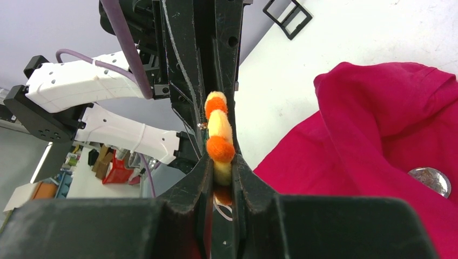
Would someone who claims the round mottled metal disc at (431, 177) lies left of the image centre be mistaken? Yes
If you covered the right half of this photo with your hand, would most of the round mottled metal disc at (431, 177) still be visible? No
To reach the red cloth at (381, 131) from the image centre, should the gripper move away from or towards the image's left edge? Away from
